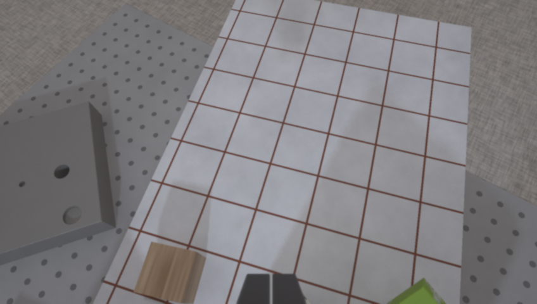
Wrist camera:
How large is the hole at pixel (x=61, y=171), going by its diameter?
14 millimeters

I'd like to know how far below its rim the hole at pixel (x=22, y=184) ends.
4 millimeters

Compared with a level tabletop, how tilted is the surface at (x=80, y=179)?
0 deg

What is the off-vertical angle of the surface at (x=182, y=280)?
90 deg

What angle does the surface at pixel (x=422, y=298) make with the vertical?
59 deg

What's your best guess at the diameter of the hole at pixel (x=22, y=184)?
6 millimeters

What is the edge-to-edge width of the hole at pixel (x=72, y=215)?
16 millimeters

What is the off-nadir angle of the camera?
25 deg

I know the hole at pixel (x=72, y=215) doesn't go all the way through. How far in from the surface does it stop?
4 millimeters

